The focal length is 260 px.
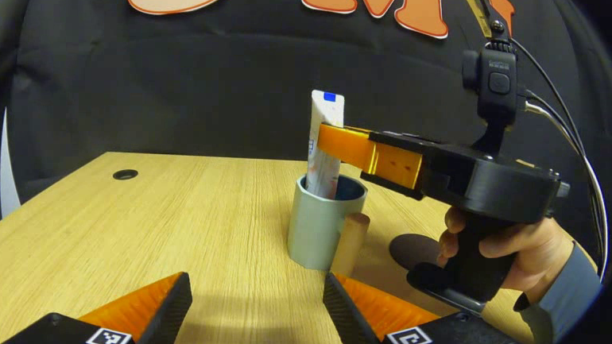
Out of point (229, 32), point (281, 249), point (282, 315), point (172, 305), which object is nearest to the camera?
point (172, 305)

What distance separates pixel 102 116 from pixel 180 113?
22.9cm

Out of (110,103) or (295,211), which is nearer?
(295,211)

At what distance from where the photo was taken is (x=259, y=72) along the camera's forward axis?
1.727ft

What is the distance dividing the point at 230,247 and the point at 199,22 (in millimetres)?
523

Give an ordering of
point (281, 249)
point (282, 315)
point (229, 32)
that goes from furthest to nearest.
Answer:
point (229, 32)
point (281, 249)
point (282, 315)

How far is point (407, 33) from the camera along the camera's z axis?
0.533 m

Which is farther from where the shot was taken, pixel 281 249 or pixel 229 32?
pixel 229 32

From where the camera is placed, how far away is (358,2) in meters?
0.470

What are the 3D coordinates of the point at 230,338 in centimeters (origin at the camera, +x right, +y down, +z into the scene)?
(-5.9, 17.3, 17.6)

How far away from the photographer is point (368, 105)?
24.33 inches

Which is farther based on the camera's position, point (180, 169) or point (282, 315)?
point (180, 169)

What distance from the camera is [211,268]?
26.1 cm

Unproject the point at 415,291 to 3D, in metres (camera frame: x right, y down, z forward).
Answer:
(0.139, 0.160, 0.255)

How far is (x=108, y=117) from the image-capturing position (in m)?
0.493

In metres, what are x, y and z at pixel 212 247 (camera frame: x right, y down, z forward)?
(-0.117, 0.112, 0.298)

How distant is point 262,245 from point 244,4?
0.544m

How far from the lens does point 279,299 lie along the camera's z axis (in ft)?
0.770

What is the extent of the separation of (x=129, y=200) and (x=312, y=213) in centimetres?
33.1

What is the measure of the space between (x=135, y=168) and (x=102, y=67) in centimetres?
31.3

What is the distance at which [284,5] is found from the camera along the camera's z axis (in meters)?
0.450

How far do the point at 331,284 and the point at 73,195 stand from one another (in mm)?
493

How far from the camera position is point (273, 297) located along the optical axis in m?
0.237
